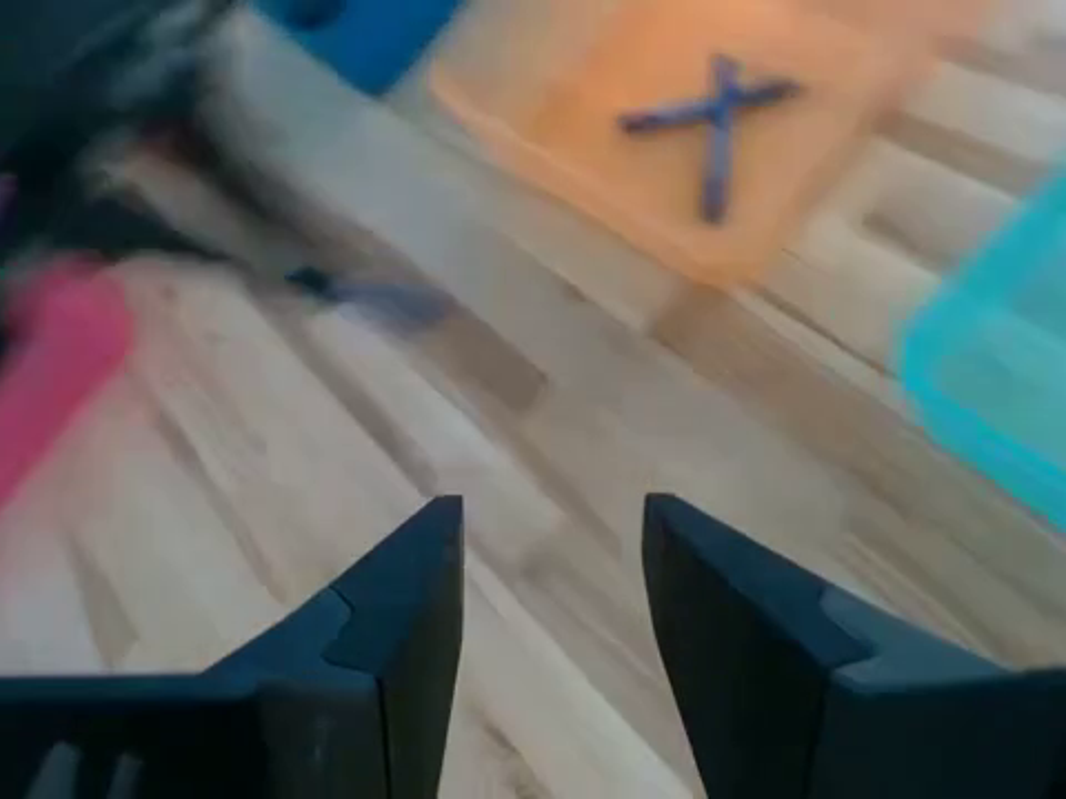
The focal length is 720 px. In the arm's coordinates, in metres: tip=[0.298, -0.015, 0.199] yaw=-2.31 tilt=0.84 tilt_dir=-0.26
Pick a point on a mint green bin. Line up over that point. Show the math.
Mint green bin: pixel (1044, 354)
Spot straight below the gripper: (763, 614)
Error right in the picture ≈ 0.114 m
Error up in the picture ≈ 0.092 m
Picture right, in the arm's axes = (cos(yaw), sin(yaw)) = (cos(-2.31), sin(-2.31)) = (-0.674, -0.739)
Picture up, in the arm's axes = (-sin(yaw), cos(yaw)) = (0.739, -0.674)
Move = error right × picture right + error up × picture up = 0.114 × (-0.674, -0.739) + 0.092 × (0.739, -0.674) = (-0.009, -0.146) m
Target = tip + move = (0.298, -0.015) + (-0.009, -0.146) = (0.289, -0.161) m
Distance to move = √((-0.009)² + (-0.146)²) = 0.146 m
Lined up before moving (within 0.02 m)? 0.146 ≥ 0.02, so no
